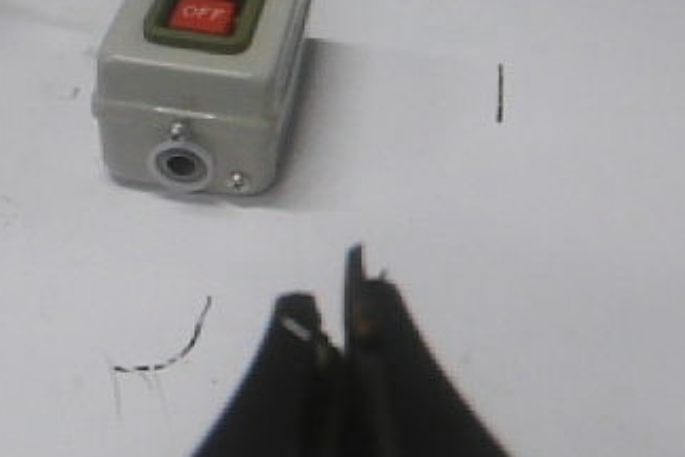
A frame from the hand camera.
end effector lateral offset to the grey switch box at [204, 47] (inches; positive means right) = -1.6
the grey switch box at [204, 47] forward distance from tips along the approach axis (inches) = 7.9
